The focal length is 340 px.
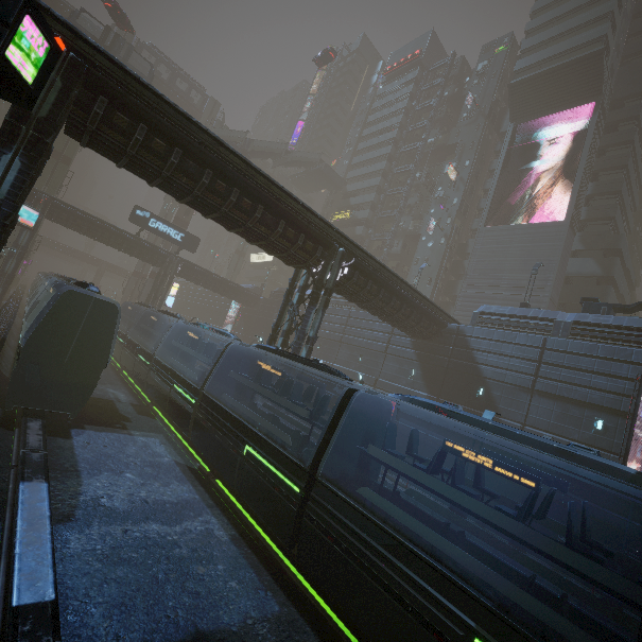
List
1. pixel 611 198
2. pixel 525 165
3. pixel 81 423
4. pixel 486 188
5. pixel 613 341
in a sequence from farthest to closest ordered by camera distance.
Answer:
1. pixel 525 165
2. pixel 486 188
3. pixel 611 198
4. pixel 613 341
5. pixel 81 423

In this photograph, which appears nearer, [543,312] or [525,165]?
[543,312]

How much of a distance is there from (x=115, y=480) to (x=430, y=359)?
22.6 metres

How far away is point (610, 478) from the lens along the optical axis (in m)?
18.1

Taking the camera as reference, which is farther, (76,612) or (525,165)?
(525,165)

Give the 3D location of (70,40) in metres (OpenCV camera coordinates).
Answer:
(-7.95, -8.89, 10.65)

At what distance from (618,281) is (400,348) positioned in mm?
23915

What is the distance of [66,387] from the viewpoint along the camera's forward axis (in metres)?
13.3

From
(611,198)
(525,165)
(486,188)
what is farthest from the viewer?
(525,165)

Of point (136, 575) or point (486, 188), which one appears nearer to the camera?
point (136, 575)

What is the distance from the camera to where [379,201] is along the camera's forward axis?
5520cm

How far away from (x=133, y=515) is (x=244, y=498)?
11.1 feet

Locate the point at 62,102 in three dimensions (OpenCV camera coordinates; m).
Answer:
(-8.60, -7.26, 11.15)

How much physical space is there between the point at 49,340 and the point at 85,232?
97.8 ft

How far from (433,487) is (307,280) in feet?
52.5

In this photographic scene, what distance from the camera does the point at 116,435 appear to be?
15905 mm

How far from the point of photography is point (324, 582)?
27.9 ft

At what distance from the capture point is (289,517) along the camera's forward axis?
979 cm

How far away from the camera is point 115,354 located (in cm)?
3006

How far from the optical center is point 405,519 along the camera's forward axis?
7614 mm

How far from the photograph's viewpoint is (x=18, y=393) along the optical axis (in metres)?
12.4

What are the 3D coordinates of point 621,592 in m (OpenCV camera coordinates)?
(4.46, 4.03, 5.10)

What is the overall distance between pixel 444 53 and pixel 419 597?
80.4 m
